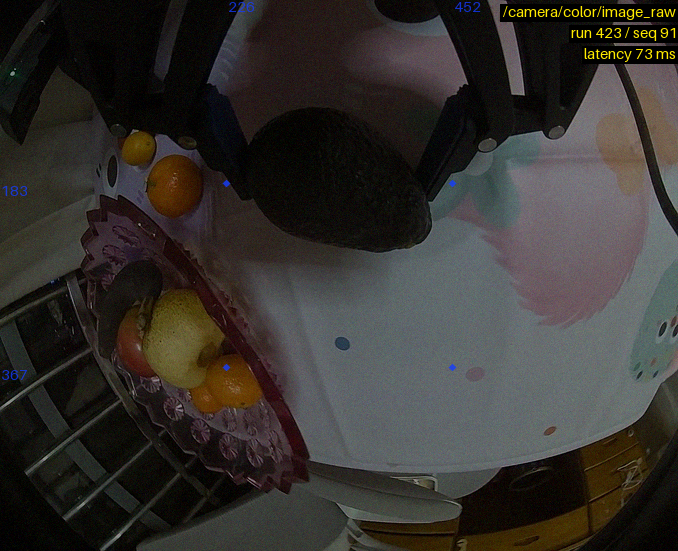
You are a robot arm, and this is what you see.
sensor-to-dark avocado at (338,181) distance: 8.4 centimeters
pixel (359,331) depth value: 15.8 centimeters
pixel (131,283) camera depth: 15.5 centimeters
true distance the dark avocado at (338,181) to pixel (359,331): 10.2 centimeters
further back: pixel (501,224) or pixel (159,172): pixel (159,172)
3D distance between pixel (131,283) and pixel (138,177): 11.8 centimeters
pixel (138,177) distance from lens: 19.5 centimeters
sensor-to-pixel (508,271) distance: 11.8 centimeters
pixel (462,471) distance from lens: 16.9 centimeters
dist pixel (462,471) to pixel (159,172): 35.3 centimeters
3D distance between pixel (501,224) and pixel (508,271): 2.6 centimeters
